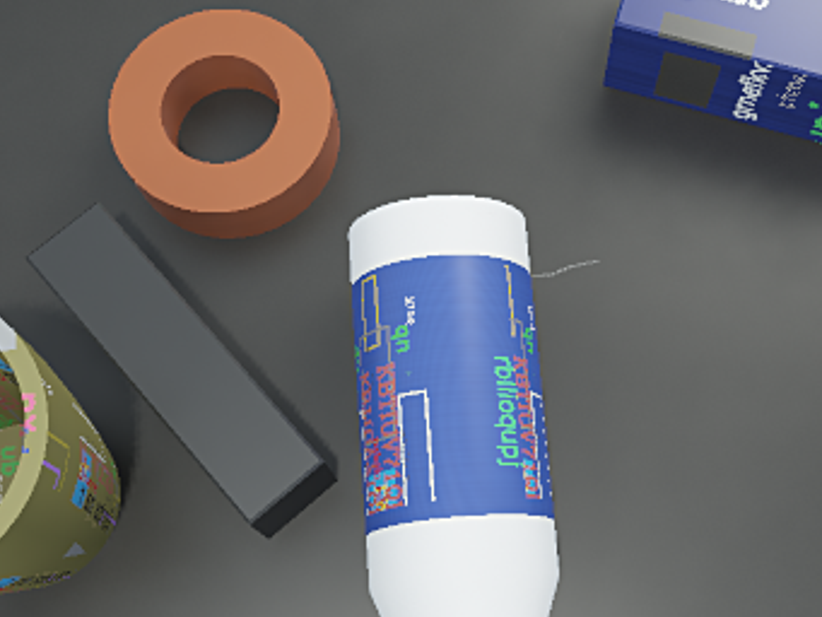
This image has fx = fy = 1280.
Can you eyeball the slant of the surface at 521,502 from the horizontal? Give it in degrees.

41°

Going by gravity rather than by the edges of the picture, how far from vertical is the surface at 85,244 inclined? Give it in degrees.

90°

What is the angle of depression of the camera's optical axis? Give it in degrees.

72°

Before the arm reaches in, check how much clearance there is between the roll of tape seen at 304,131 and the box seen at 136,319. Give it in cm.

1 cm

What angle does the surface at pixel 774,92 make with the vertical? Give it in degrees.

0°

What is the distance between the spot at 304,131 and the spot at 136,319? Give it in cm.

7 cm

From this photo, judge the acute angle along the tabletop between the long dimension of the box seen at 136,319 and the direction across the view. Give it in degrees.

49°

